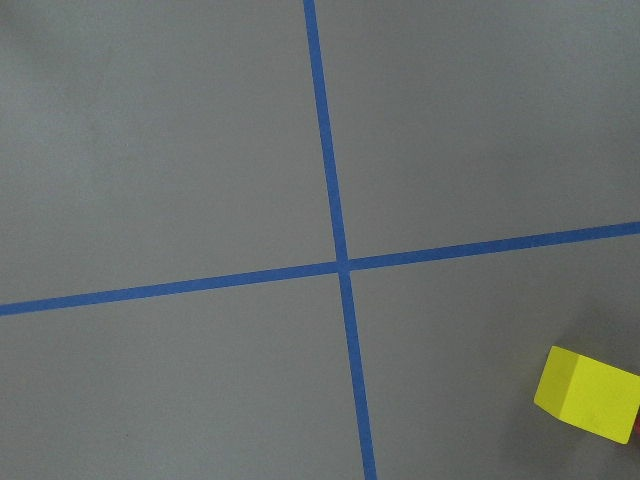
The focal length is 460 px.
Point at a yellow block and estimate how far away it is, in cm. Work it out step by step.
Location: (585, 392)
Opposite edges: (578, 426), (601, 362)
Span in the image = sqrt((601 - 578)^2 + (426 - 362)^2) = 68 px
Physical span: about 4.8 cm
Distance from the camera = focal length * physical span / span in the image = 460 * 4.8 / 68 = 32.5 cm
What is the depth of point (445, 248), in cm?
39.6
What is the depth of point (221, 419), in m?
0.401
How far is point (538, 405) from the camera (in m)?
0.364
